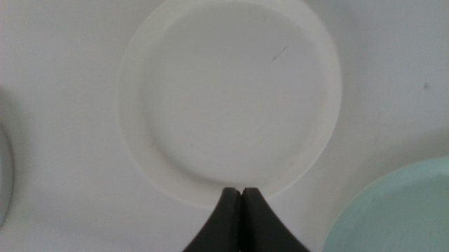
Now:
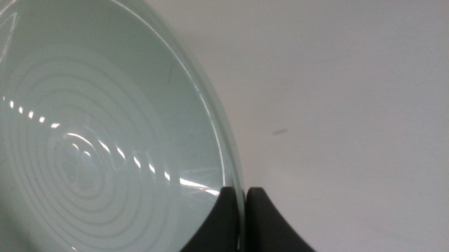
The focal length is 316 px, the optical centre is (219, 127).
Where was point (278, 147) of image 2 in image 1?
hidden
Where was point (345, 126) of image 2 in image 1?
hidden
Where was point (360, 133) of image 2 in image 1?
hidden
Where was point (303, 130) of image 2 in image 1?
hidden
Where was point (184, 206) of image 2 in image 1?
out of view
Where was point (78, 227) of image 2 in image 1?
out of view
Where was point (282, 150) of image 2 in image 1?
hidden
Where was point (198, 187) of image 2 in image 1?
out of view
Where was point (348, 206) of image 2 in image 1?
out of view
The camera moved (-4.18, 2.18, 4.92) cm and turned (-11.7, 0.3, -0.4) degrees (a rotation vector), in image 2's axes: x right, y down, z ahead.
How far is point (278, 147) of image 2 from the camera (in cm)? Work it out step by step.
Same point in image 1: hidden, so can't triangulate
Estimated depth ≈ 21.6 cm
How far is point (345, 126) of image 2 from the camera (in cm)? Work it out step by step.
Same point in image 1: hidden, so can't triangulate
Estimated depth ≈ 20.1 cm
